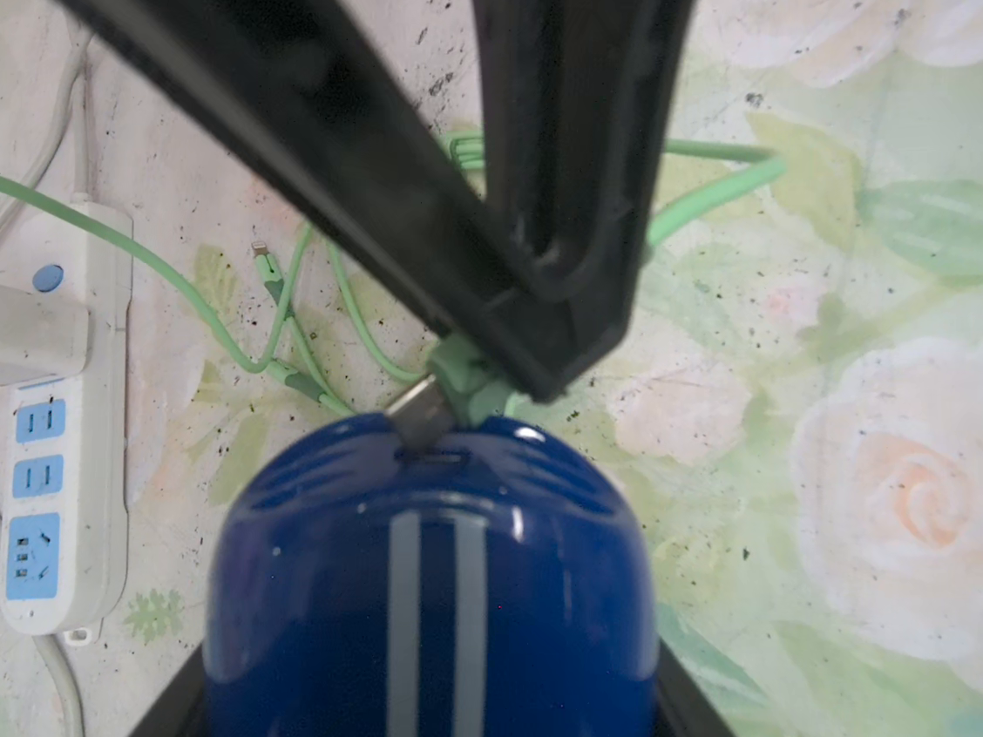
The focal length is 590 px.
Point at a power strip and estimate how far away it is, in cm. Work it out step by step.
Pixel: (61, 516)
Endpoints: (9, 428), (124, 430)
Apparent span = sqrt((124 - 9)**2 + (430 - 428)**2) = 115 px
True span ~ 5.5 cm
Distance = focal length * true span / apparent span = 590 * 5.5 / 115 = 28.2 cm
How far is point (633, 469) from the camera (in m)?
0.204
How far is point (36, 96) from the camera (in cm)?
37.8
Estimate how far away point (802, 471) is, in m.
0.186
